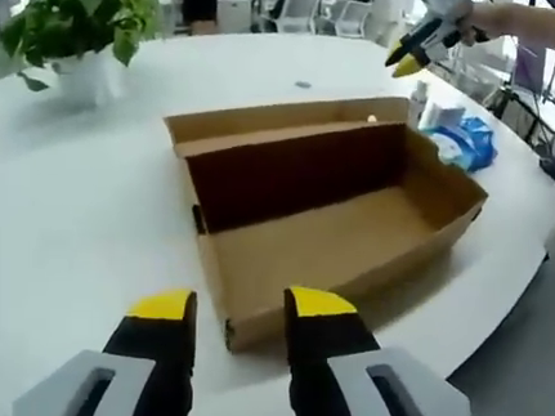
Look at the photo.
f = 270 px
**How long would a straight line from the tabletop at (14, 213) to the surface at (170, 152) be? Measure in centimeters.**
Around 25.6 cm.

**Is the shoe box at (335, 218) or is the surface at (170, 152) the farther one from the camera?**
That's the surface at (170, 152).

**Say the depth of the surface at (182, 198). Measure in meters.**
About 0.309 m.

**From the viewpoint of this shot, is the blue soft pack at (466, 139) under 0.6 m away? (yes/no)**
Yes.

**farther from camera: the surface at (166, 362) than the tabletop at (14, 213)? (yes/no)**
No.

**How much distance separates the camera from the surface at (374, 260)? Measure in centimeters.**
Around 27.7 cm.

